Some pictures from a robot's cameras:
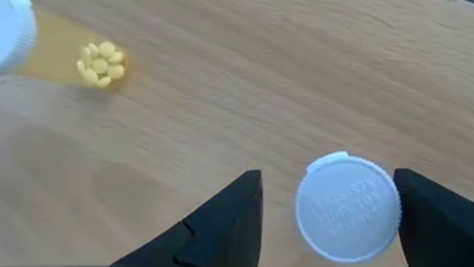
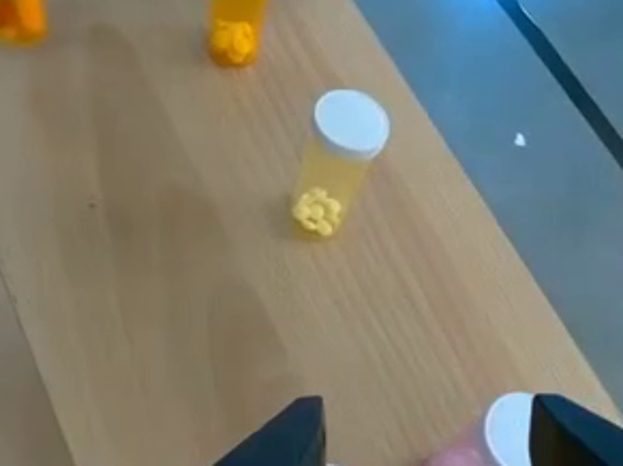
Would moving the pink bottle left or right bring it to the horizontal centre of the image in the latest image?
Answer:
left
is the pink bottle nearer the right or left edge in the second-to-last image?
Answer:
right
